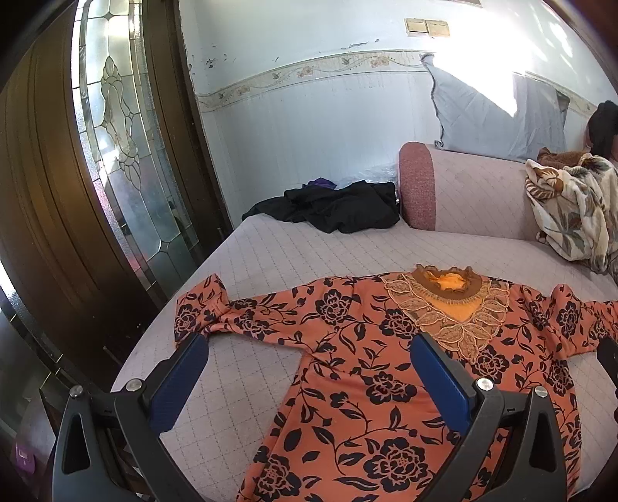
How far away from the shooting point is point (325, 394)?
0.936ft

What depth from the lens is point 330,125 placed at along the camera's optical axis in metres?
0.848

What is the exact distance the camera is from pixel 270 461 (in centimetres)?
21.0

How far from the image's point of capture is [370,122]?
0.788 m

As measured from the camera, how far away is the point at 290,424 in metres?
0.250

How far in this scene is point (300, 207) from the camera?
29.44 inches

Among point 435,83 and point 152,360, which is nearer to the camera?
point 152,360

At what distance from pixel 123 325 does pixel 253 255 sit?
0.561m

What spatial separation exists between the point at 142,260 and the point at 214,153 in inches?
23.93

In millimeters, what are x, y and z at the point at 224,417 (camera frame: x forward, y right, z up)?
(273, -118, -216)

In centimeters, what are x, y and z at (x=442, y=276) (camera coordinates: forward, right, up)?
(43.3, 27.3, -2.3)

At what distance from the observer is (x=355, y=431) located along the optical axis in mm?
234

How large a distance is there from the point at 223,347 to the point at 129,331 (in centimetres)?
57.6

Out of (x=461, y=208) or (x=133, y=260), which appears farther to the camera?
(x=133, y=260)

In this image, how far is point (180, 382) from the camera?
0.079 m

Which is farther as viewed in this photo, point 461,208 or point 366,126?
point 366,126

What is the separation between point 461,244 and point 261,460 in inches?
25.12

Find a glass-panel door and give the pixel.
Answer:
[116,128]
